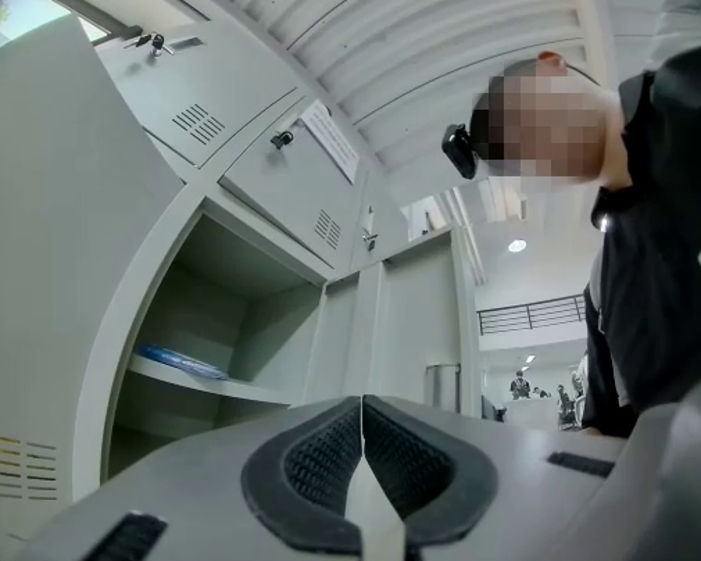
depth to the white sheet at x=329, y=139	49.7 centimetres.
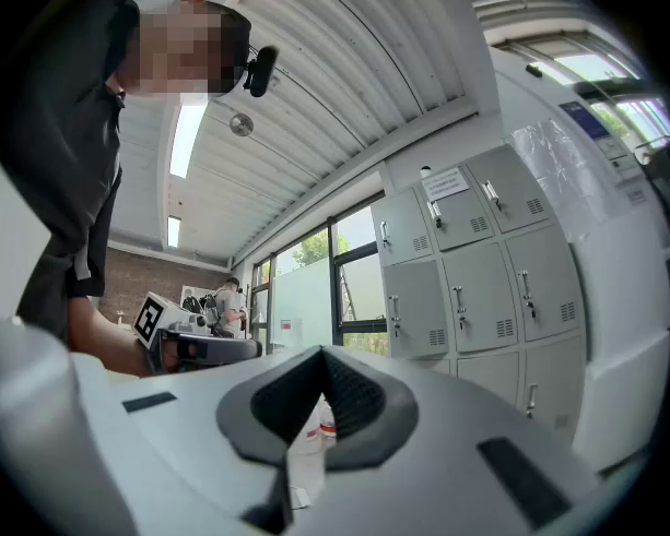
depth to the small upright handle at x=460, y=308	61.9 centimetres.
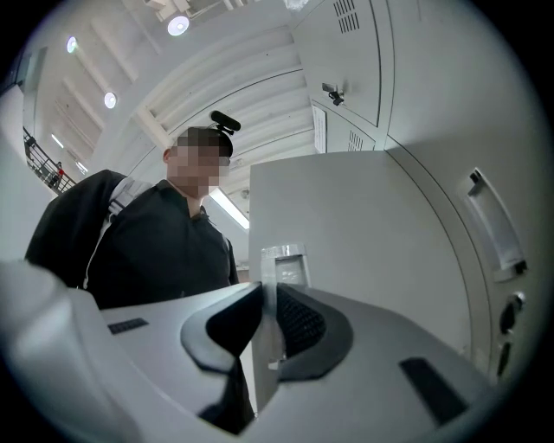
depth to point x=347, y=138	30.8 centimetres.
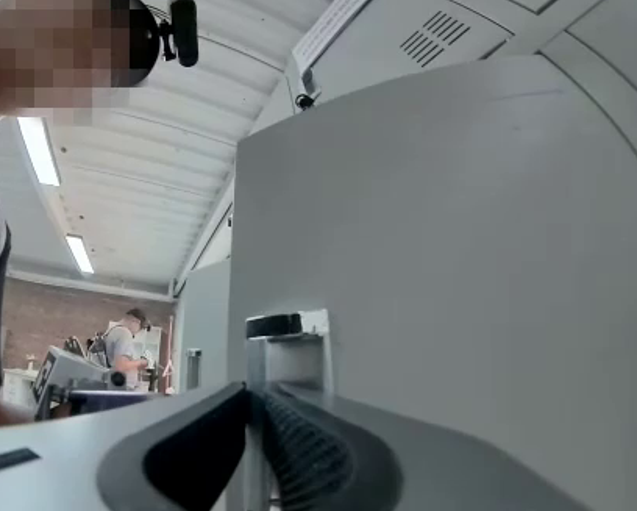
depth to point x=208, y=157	188.0 centimetres.
